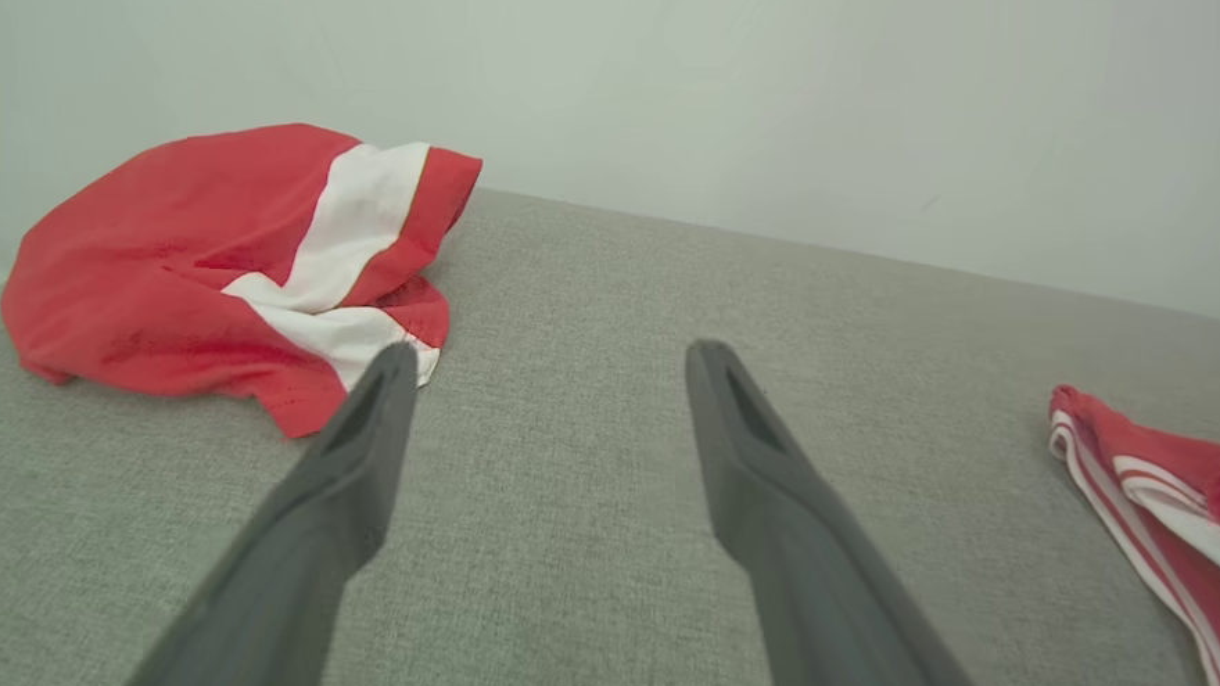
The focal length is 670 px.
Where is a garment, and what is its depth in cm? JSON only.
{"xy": [218, 276], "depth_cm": 25.1}
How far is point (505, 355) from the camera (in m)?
0.29
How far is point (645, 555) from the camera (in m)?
0.21
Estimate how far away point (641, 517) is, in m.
0.23
